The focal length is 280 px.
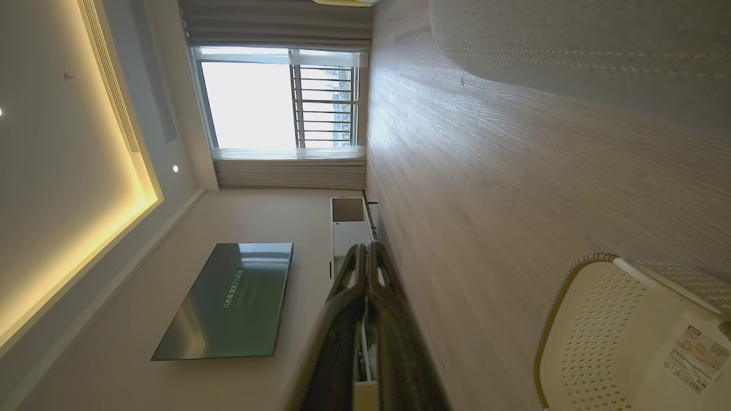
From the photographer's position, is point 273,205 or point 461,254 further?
point 273,205

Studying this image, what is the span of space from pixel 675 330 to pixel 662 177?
0.218m

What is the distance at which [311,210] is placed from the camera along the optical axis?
3.184 metres

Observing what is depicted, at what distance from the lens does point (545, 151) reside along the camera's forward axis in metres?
0.635

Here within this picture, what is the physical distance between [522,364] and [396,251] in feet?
4.714

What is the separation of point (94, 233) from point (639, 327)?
304.9 cm

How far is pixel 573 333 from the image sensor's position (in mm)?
425

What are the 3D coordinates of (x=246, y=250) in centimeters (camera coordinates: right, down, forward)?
(-100.5, 39.2, 242.7)

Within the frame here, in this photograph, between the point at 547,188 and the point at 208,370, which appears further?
the point at 208,370

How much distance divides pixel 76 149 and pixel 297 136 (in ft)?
6.922

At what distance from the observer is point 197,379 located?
1553 mm

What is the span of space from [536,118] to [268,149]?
343.4 cm

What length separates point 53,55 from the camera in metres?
1.694

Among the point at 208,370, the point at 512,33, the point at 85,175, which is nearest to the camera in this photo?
the point at 512,33

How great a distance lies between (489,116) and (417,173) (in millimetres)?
739

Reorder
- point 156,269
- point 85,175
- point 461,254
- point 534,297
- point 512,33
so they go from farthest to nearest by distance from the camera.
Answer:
point 156,269, point 85,175, point 461,254, point 534,297, point 512,33

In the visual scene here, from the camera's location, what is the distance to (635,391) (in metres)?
0.422

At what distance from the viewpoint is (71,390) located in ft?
4.803

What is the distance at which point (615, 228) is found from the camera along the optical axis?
1.562 ft

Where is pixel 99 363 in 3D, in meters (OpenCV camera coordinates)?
(-1.578, 0.945, 1.615)

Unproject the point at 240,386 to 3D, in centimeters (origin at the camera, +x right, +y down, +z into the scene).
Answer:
(-67.6, 99.2, 152.9)

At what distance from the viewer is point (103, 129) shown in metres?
2.149

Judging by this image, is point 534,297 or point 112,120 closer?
point 534,297
